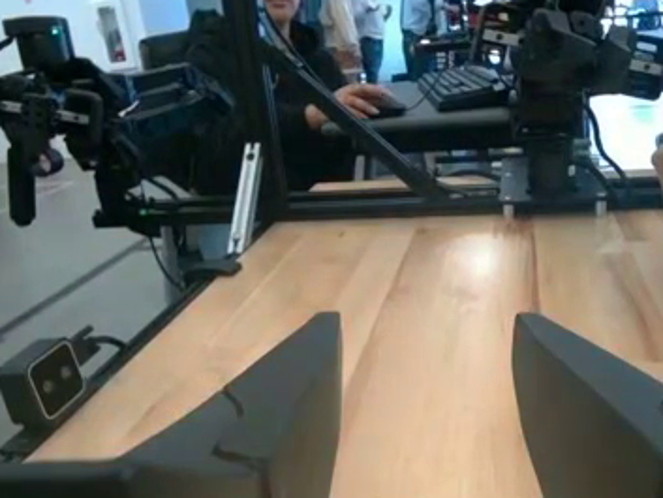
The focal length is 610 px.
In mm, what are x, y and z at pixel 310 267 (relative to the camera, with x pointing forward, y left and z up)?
(662, 21, -20)

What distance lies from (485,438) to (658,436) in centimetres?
32.4

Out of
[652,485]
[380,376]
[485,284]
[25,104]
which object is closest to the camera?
[652,485]

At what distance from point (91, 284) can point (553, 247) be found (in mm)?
2846

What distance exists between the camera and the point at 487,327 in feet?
1.600

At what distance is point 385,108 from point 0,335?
2228 millimetres

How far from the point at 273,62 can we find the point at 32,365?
0.469 metres

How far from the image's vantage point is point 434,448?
36.4 centimetres

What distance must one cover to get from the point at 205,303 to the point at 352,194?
29.7cm

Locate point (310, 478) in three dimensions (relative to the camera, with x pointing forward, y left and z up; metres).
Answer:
(0.076, 0.002, -0.028)

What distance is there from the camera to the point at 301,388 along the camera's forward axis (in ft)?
0.243

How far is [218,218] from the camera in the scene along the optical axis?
851mm

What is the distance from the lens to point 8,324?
2741 millimetres

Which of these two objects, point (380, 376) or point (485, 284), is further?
point (485, 284)

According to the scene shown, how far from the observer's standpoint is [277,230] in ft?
2.618

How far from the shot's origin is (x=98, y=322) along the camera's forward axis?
2.622 meters

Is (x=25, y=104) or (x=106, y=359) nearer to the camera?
(x=106, y=359)

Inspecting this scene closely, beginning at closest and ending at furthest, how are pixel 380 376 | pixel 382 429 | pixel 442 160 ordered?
1. pixel 382 429
2. pixel 380 376
3. pixel 442 160

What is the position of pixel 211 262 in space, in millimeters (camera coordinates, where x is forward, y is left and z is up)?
(688, 131, -14)

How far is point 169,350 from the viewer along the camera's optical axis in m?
0.529

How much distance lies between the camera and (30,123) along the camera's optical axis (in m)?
0.740

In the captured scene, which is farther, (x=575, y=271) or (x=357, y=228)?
(x=357, y=228)

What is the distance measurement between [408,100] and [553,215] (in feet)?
1.964
